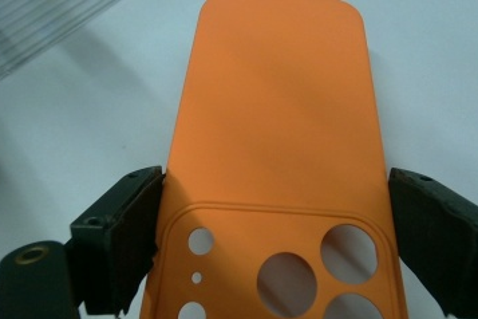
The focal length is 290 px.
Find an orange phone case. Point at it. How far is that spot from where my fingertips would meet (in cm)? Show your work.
Where the fingertips would meet: at (268, 177), depth ≈ 11.2 cm
Orange phone case: at (275, 181), depth ≈ 8.2 cm
Ahead = object depth - fingertip depth = 8.2 - 11.2 = -3.0 cm
Right of the fingertips ≈ 0.0 cm
Down from the fingertips ≈ -0.1 cm
Total distance = √(ahead² + right² + down²) = √((-3.0)² + 0.0² + (-0.1)²) = 3.0 cm
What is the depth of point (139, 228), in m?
0.070
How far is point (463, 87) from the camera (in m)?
0.146
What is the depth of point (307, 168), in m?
0.084
